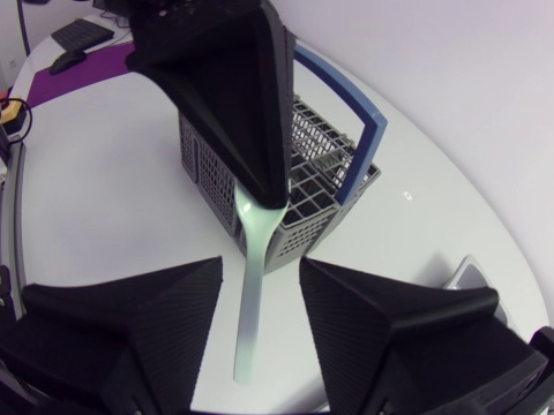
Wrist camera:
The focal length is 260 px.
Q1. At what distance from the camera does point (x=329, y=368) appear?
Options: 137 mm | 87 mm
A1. 87 mm

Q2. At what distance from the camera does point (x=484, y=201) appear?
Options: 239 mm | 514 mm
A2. 514 mm

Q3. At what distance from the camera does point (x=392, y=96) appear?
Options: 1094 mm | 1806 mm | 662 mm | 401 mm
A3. 662 mm

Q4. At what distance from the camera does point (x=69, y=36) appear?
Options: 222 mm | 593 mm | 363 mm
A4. 593 mm

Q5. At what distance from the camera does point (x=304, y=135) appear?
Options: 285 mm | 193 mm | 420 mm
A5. 285 mm

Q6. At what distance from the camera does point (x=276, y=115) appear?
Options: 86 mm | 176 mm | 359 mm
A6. 86 mm

